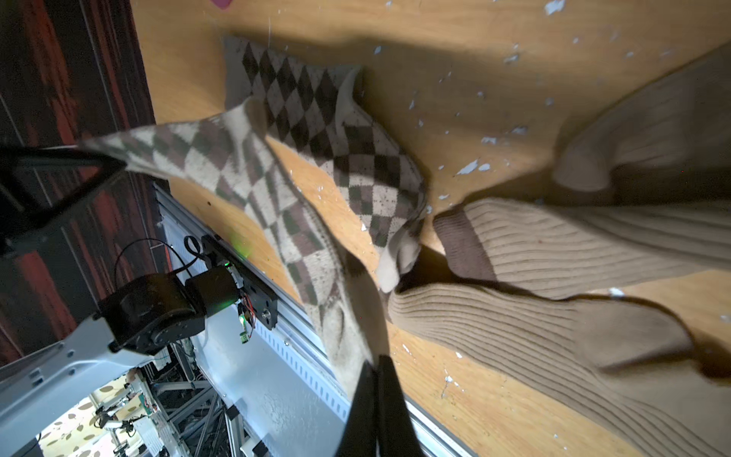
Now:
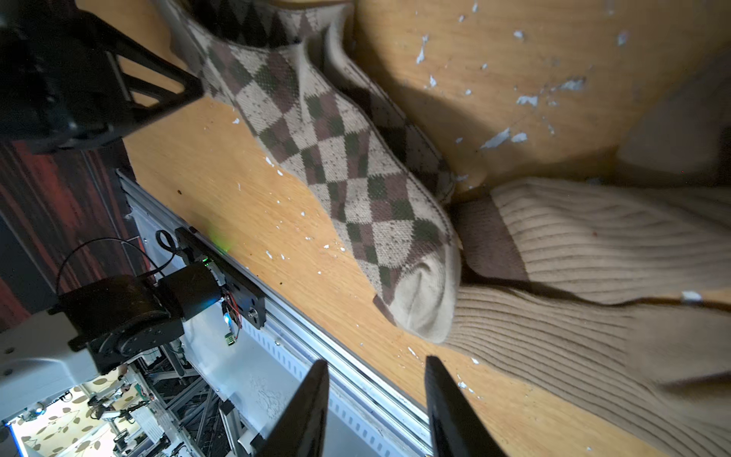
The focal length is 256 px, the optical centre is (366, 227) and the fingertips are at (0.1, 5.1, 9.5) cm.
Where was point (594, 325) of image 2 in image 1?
[547, 317]
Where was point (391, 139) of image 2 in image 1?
[388, 164]
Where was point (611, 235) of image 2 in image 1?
[550, 242]
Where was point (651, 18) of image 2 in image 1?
[565, 89]
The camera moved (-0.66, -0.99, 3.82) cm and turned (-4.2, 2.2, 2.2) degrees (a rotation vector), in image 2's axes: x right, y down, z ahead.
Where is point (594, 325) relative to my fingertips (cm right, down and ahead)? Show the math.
Same point in image 1: (547, 317)
Lens distortion: small
With the camera's turn undone = (547, 317) rotated by (4.2, -2.2, -2.2) degrees = (532, 288)
Disparity in x = 532 − 594 = -62 px
Pixels from centre = 532 − 366 = 166 px
Depth = (focal length × move right − pixels from centre × move ahead) / disparity = (256 × (-0.66) − 166 × 3.82) / (-62) = (-168.96 − 634.12) / (-62) = -803.08 / (-62) = 13.0 cm
Right of the camera ≈ 11.6 cm
Down from the camera ≈ 4.7 cm
Offset = (right, down, depth) − fingertips = (11.6, 4.7, 13.0) − (0.1, 5.1, 9.5) = (11.5, -0.4, 3.5) cm
Between the fingers? no
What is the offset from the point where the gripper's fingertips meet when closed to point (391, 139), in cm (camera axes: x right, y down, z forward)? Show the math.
Same point in image 1: (388, 164)
Lens distortion: small
With the camera's turn undone = (388, 164) rotated by (4.2, -2.2, -2.2) degrees = (376, 143)
Disparity in x = 376 − 391 = -15 px
Pixels from centre = 376 − 366 = 10 px
Depth = (focal length × move right − pixels from centre × move ahead) / disparity = (256 × (-0.66) − 10 × 3.82) / (-15) = (-168.96 − 38.2) / (-15) = -207.16 / (-15) = 13.8 cm
Right of the camera ≈ 1.3 cm
Down from the camera ≈ -4.4 cm
Offset = (right, down, depth) − fingertips = (1.3, -4.4, 13.8) − (0.1, 5.1, 9.5) = (1.2, -9.5, 4.3) cm
Between the fingers? no
